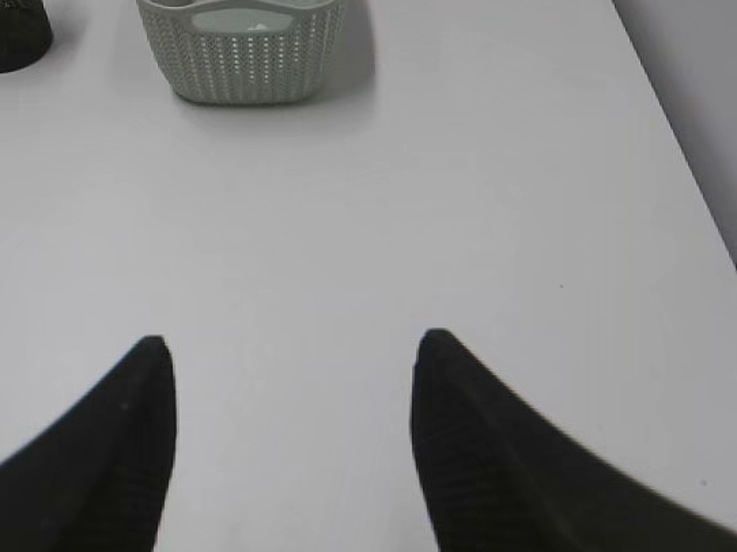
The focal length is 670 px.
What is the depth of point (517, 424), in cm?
8.7
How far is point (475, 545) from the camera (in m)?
0.089
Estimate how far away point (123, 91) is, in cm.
50.0
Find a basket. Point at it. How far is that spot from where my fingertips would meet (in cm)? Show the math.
Where the fingertips would meet: pixel (298, 385), depth ≈ 12.1 cm
Basket: pixel (276, 8), depth ≈ 43.3 cm
Ahead = object depth - fingertip depth = 43.3 - 12.1 = 31.2 cm
Right of the fingertips ≈ -1.7 cm
Down from the fingertips ≈ -17.9 cm
Straight-line distance = sqrt(ahead^2 + right^2 + down^2) = sqrt(31.2^2 + (-1.7)^2 + (-17.9)^2) = 36.0 cm
